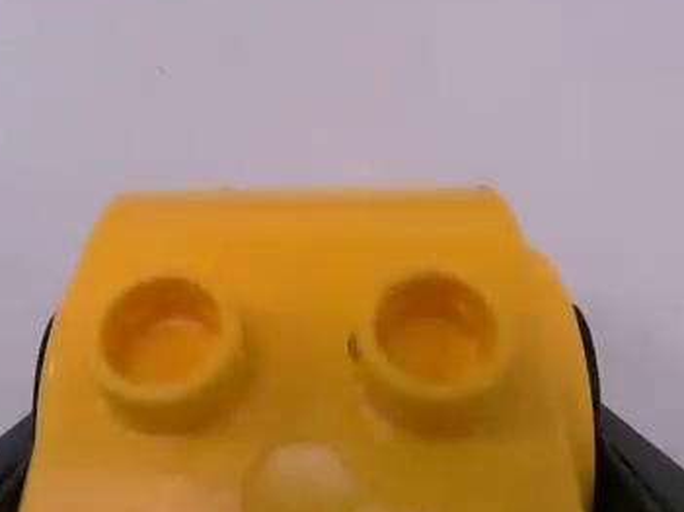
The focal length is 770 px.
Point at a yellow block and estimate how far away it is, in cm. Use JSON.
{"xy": [318, 413], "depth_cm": 6.6}
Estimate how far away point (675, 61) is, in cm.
14.5
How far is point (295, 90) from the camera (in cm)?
14.6
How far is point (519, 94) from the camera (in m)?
0.142
